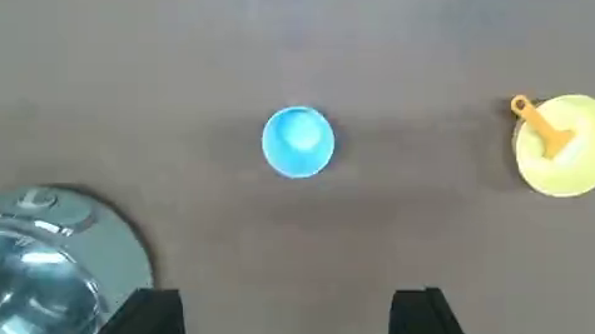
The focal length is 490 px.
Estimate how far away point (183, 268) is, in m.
0.65
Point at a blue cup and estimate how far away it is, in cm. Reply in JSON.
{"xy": [297, 135], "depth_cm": 59.3}
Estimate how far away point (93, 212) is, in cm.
57.7
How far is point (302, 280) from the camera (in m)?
0.64
